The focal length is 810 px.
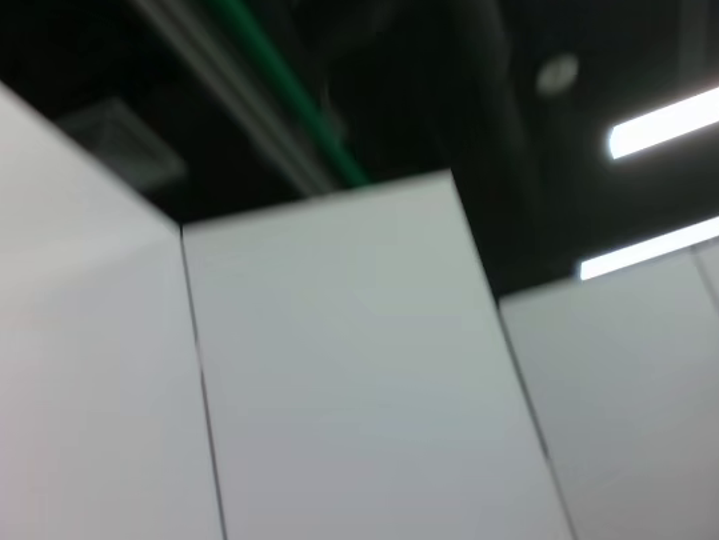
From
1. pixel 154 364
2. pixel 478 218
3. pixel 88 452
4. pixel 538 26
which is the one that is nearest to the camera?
pixel 88 452

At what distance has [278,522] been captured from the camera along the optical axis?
937 mm

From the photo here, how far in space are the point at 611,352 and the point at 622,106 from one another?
8.272ft

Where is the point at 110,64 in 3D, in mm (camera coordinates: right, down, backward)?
(-837, -691, -2757)

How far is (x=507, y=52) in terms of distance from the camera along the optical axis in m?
3.313

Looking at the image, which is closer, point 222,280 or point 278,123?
point 222,280

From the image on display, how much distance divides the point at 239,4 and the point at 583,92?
170.1 centimetres

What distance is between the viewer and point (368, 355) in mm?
1029

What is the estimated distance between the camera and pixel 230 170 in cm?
322.0

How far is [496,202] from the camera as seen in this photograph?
13.250ft

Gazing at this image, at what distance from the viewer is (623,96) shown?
369.2 centimetres

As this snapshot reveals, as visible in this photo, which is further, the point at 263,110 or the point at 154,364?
the point at 263,110

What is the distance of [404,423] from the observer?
0.982 m

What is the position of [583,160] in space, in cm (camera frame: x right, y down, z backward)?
(111.2, -54.4, -403.7)

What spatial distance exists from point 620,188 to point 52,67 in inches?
112.33

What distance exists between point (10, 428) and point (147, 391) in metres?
0.268

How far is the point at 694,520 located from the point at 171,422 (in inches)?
34.66

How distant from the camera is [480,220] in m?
4.150

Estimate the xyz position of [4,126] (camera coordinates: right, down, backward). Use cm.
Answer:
(-37.4, -15.2, -87.0)

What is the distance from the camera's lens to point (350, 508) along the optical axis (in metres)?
0.939

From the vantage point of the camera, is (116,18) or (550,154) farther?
(550,154)

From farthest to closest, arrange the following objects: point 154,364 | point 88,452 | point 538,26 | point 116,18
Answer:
point 538,26
point 116,18
point 154,364
point 88,452

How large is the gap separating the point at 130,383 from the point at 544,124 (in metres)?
3.161
